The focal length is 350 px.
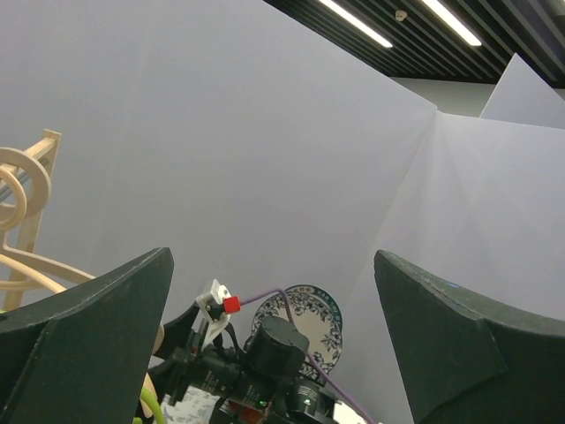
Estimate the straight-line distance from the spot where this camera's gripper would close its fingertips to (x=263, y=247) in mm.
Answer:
808

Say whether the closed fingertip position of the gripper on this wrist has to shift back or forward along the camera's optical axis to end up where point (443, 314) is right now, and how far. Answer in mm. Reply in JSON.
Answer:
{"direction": "back", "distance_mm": 60}

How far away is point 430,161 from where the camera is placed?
1015 mm

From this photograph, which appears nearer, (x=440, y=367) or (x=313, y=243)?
(x=440, y=367)

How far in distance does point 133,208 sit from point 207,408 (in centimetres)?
55.5

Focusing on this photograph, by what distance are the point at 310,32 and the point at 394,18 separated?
2668 mm

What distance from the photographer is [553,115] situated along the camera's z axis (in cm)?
132.4

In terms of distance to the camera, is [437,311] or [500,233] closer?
[437,311]

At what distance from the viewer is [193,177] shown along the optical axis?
0.797m

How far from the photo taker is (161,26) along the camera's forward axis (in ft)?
2.177

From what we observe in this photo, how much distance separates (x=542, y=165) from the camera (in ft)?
2.495

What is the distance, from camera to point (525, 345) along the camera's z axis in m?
0.060

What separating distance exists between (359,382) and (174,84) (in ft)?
3.283

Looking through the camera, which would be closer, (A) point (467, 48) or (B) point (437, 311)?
(B) point (437, 311)

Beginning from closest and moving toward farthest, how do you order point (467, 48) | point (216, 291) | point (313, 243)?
1. point (216, 291)
2. point (313, 243)
3. point (467, 48)

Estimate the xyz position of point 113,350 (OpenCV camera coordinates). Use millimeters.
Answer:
(-46, 38, 97)

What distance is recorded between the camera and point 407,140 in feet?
3.415

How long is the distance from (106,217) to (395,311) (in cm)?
74.0

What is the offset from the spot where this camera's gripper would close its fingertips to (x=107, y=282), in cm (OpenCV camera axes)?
(-4.8, 0.2, -4.8)

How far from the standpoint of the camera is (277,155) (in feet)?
2.870

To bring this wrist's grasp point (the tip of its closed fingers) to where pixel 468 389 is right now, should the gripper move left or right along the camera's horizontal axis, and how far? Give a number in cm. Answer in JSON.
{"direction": "right", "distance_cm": 4.5}

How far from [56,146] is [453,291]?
0.548 meters

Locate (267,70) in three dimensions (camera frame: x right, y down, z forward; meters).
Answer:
(-0.017, -0.330, 0.786)

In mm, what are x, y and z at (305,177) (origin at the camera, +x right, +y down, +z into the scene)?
(82, -100, 934)

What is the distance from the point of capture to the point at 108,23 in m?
0.623

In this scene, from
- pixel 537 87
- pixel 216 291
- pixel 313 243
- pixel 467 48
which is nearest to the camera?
pixel 216 291

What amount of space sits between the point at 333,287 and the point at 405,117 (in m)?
0.569
